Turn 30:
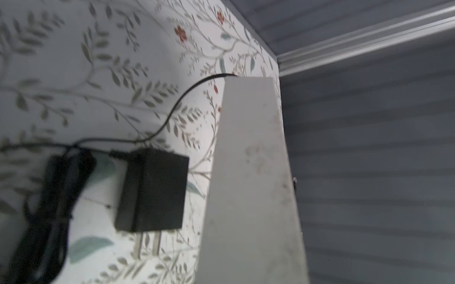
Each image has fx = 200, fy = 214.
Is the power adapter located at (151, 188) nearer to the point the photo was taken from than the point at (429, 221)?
Yes

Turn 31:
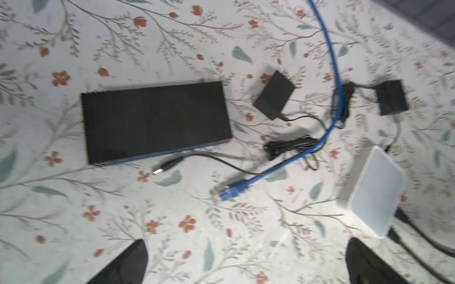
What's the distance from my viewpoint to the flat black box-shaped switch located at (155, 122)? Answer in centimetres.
It's roughly 21.6 centimeters from the lens.

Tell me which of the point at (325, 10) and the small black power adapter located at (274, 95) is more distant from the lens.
The point at (325, 10) is the more distant one.

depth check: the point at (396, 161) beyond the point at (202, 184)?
Yes

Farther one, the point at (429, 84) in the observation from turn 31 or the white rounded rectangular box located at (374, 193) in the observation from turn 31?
That would be the point at (429, 84) in the observation from turn 31.

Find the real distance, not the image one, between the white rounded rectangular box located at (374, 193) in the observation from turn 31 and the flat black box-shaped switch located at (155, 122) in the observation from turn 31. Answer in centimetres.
roughly 29.3 centimeters

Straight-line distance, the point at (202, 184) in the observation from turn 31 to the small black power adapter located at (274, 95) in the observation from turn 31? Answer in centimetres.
Close to 13.6 centimeters.

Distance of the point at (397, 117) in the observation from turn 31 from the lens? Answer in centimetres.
About 31.9 centimeters from the camera.

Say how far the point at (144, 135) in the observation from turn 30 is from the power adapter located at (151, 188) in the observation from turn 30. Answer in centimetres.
About 4.4 centimeters.

